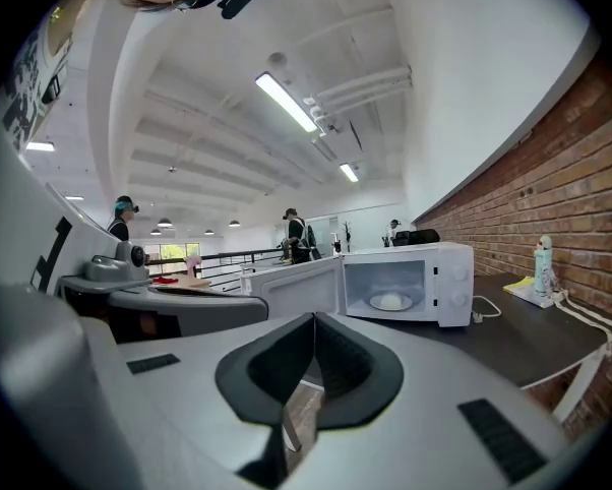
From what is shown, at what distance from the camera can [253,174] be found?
15.062ft

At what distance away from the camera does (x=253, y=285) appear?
32.6 cm

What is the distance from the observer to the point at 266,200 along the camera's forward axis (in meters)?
6.081

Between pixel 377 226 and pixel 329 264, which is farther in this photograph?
pixel 377 226

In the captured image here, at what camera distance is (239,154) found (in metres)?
3.552

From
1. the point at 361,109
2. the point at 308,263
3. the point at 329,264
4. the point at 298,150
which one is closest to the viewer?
the point at 308,263

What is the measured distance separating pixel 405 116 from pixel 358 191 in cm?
318.4

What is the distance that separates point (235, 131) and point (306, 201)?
372.1 cm

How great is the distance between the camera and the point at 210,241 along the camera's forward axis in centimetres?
571.9

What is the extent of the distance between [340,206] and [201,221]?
5.505 m

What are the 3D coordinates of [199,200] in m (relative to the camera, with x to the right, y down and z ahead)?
(-4.051, -1.632, 5.088)

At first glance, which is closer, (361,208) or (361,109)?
(361,109)

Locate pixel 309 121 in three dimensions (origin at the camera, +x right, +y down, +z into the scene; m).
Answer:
(0.031, -1.854, 1.912)

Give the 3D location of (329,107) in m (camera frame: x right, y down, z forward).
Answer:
(0.294, -1.825, 1.584)

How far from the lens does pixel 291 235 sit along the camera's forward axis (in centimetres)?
263.5

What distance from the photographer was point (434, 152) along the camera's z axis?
1.204m

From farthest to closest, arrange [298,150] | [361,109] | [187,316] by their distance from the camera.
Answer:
[298,150] > [361,109] > [187,316]

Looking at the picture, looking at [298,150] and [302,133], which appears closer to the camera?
[302,133]

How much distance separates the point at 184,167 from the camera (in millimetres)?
3239

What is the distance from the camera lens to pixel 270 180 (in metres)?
5.147

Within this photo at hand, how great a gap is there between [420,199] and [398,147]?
1.573 m

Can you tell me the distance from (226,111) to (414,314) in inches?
135.42

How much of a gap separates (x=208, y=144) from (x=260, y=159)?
4.742 ft
